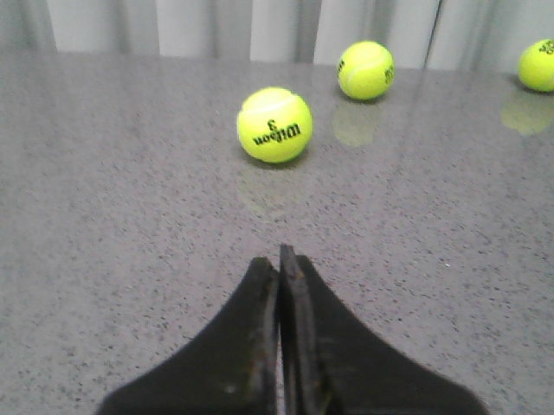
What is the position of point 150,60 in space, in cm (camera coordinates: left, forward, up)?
(18.4, 61.4, 18.3)

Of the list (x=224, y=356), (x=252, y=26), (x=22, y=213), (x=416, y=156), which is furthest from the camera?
(x=252, y=26)

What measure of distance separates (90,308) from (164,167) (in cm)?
15.7

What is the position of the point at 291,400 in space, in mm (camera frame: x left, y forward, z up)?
(-3, 96, -48)

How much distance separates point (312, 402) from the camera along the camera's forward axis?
0.071 meters

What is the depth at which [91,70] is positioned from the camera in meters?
0.576

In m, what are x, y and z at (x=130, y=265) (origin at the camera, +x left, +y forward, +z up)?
(0.099, 0.287, -0.052)

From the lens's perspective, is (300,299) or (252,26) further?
(252,26)

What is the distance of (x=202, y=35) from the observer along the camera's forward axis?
0.614m

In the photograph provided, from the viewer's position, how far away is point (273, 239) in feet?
1.025

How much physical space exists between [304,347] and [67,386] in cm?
19.2

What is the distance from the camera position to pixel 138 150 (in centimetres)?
40.7

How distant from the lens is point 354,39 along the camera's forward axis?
60.7 cm

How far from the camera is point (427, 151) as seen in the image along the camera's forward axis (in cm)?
42.1

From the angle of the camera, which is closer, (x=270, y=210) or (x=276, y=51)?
(x=270, y=210)

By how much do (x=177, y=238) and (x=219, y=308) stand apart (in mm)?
73

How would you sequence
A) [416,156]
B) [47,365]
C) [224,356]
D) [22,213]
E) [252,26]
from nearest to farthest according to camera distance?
[224,356] → [47,365] → [22,213] → [416,156] → [252,26]

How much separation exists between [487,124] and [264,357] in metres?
0.474

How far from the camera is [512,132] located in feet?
1.501

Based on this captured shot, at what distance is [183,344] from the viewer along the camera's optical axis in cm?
24.0

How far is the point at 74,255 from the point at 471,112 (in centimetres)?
43.7

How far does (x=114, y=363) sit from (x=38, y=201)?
17.2 cm

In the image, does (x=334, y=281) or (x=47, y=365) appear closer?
(x=47, y=365)
